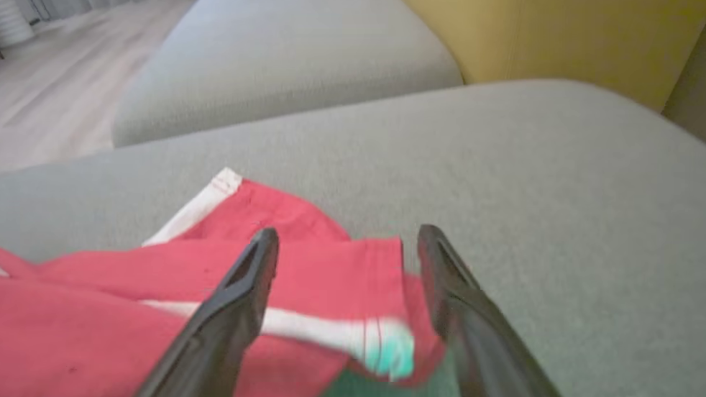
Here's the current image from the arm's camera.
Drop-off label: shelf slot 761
(1) What's the distance from my viewpoint to the surface at (172, 8), in metres?
Solution: approx. 2.59 m
(2) Need the farther of the surface at (11, 231) and the spot at pixel (0, 16) from the camera.
Solution: the spot at pixel (0, 16)
(3) From the camera, how far is the surface at (1, 257), in metres?
Solution: approx. 0.20 m
(4) What distance is the surface at (323, 310) from the camera at, in metres?
Solution: approx. 0.14 m
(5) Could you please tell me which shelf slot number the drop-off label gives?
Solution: Slot 761
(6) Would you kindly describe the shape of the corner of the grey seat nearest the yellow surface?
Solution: Rounded
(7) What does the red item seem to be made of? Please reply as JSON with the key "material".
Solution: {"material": "fabric"}
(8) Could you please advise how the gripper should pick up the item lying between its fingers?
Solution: Pinch a fold gently and lift
